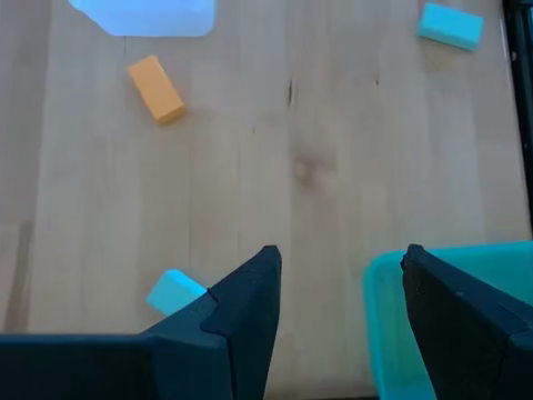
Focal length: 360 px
Operator: Edge to edge, how wide is the orange block at (151, 81)? No need to be exact.
Robot: 3 centimeters
Operator: I'd like the real length of the orange block at (151, 81), please.
[A] 6 centimeters
[B] 2 centimeters
[C] 12 centimeters
[D] 3 centimeters
Robot: A
Operator: Distance of the orange block at (151, 81) relative to the mint green block at (450, 27)?
[A] 17 centimeters
[B] 31 centimeters
[C] 57 centimeters
Robot: B
